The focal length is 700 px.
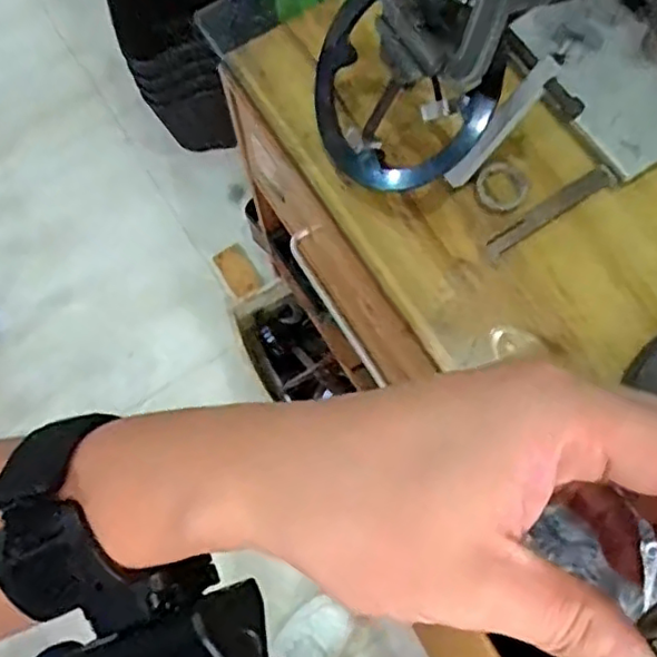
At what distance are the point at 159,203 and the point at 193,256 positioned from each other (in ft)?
0.529

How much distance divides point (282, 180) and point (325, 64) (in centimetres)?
15.7

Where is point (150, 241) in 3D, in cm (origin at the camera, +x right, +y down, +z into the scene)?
(-38.9, -19.2, 153.5)

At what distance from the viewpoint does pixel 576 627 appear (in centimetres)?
18.4

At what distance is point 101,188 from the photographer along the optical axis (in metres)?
1.625

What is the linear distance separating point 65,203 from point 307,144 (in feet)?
3.579

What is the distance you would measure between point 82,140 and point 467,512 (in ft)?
5.895

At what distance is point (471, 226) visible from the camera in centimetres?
60.7

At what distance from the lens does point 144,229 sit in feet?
5.083

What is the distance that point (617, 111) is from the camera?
620 mm

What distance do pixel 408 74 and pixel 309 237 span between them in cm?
23.6

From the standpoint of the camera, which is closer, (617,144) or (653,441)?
(653,441)

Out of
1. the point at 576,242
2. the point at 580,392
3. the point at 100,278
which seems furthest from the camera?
the point at 100,278

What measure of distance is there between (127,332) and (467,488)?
4.482 ft

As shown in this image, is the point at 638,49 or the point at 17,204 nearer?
the point at 638,49

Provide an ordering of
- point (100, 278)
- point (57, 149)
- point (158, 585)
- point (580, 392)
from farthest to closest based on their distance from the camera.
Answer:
point (57, 149)
point (100, 278)
point (158, 585)
point (580, 392)

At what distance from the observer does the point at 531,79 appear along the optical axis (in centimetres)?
53.5

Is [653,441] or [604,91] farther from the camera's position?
[604,91]

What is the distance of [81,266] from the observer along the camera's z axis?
150.1cm

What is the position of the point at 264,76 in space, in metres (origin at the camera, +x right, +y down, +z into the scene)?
(-0.062, -0.245, 0.681)

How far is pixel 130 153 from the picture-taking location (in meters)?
1.650

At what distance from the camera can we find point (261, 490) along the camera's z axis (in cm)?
19.3

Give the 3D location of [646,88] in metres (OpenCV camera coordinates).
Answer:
(0.285, -0.215, 0.627)
